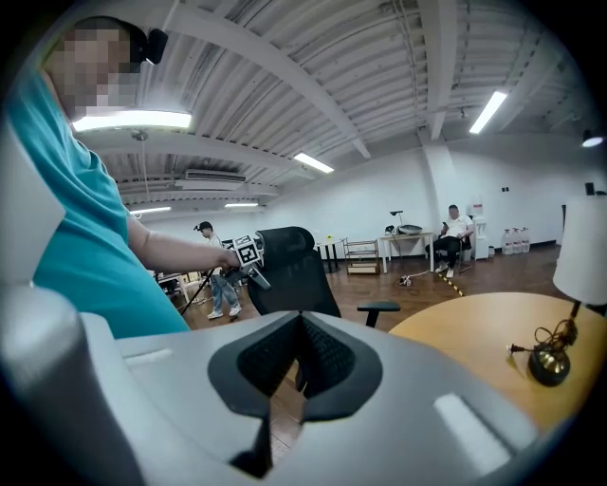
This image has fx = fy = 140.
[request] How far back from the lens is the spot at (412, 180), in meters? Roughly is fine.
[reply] 2.82 m.
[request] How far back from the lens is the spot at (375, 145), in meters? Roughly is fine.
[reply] 3.20 m.
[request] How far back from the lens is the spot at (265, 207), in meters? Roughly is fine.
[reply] 5.62 m.
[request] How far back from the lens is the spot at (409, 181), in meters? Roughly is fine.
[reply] 2.87 m.
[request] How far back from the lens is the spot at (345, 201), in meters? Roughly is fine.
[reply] 3.91 m.
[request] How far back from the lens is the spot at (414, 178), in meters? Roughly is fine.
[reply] 2.77 m.
